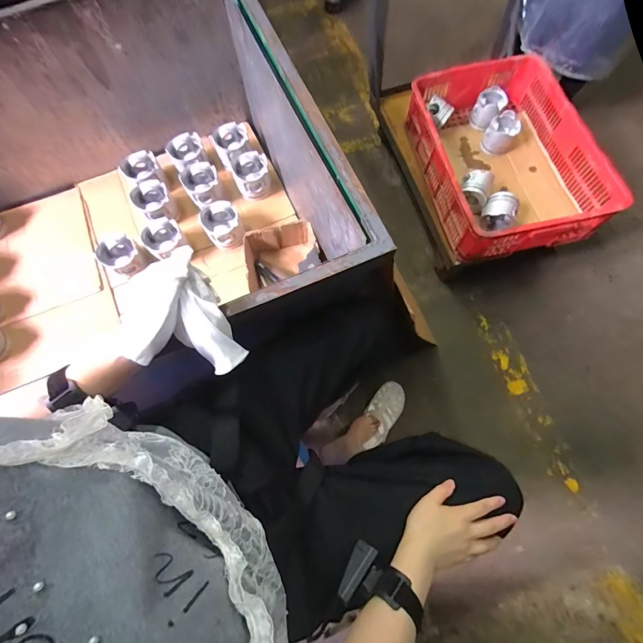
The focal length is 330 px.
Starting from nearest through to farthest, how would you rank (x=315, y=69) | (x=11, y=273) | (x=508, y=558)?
(x=11, y=273) → (x=508, y=558) → (x=315, y=69)

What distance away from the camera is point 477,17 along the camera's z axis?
63.31 inches

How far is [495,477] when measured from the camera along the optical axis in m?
0.52

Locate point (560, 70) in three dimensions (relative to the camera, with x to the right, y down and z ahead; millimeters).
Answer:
(739, -777, 1077)

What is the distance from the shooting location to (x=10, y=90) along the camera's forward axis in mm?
673

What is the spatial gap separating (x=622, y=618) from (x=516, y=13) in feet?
5.67

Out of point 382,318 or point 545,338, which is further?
point 545,338

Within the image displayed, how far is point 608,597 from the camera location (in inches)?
34.11

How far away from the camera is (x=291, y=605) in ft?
1.26

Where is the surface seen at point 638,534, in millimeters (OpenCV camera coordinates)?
(844, 568, 917)

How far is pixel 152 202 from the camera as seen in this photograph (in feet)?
2.71

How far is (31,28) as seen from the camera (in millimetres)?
614

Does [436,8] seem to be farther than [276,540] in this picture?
Yes

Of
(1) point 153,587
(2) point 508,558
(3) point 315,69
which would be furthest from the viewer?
(3) point 315,69

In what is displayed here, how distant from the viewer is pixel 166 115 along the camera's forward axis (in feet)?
2.92

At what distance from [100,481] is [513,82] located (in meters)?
1.49

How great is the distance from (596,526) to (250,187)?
131.5 centimetres

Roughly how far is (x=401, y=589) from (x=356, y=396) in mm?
679

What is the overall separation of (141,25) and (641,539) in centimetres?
173.3

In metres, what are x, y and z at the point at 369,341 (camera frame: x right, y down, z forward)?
(0.083, 0.036, 0.595)

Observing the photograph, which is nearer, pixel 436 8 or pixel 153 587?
pixel 153 587

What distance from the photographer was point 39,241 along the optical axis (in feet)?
2.82

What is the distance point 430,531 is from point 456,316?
74.0 cm
